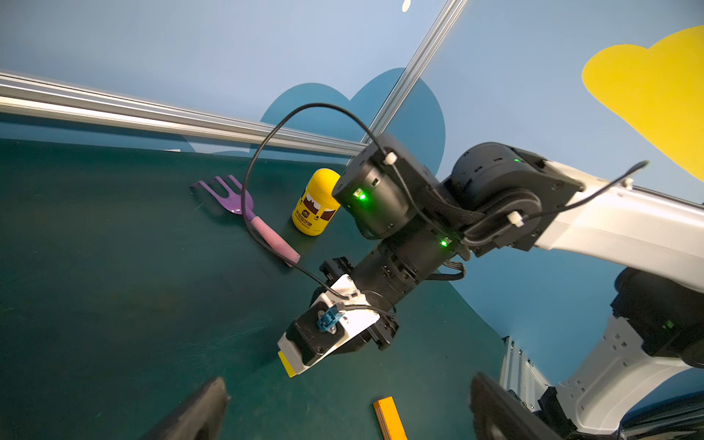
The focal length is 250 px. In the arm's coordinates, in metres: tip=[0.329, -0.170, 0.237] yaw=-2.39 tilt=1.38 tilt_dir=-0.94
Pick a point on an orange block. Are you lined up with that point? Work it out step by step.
Orange block: pixel (389, 419)
Where the gripper would land, going straight down: below the image
Offset right in the image ≈ 0.198 m
Offset up in the image ≈ 0.065 m
Image right, in the arm's axes = (cos(yaw), sin(yaw)) = (cos(-2.39), sin(-2.39)) = (-0.731, -0.683)
Image up, in the arm's axes = (-sin(yaw), cos(yaw)) = (0.683, -0.731)
Move = offset right × image right + offset up × image up = 0.198 × (-0.731, -0.683) + 0.065 × (0.683, -0.731) = (-0.100, -0.183) m
New position = tip + move = (0.329, -0.170) + (-0.100, -0.183) = (0.229, -0.353) m
Length of the move = √((-0.100)² + (-0.183)²) = 0.209 m
Lined up (within 0.02 m)? 0.209 ≥ 0.02, so no
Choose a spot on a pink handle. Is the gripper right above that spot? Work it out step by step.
Pink handle: pixel (275, 238)
Where the gripper would land, going straight down: below the image
Offset right in the image ≈ -0.017 m
Offset up in the image ≈ 0.263 m
Image right, in the arm's axes = (cos(yaw), sin(yaw)) = (cos(-2.39), sin(-2.39)) = (-0.731, -0.683)
Image up, in the arm's axes = (-sin(yaw), cos(yaw)) = (0.683, -0.731)
Move = offset right × image right + offset up × image up = -0.017 × (-0.731, -0.683) + 0.263 × (0.683, -0.731) = (0.192, -0.181) m
New position = tip + move = (0.329, -0.170) + (0.192, -0.181) = (0.521, -0.351) m
Length of the move = √(0.192² + (-0.181)²) = 0.264 m
Lined up (within 0.02 m)? 0.264 ≥ 0.02, so no
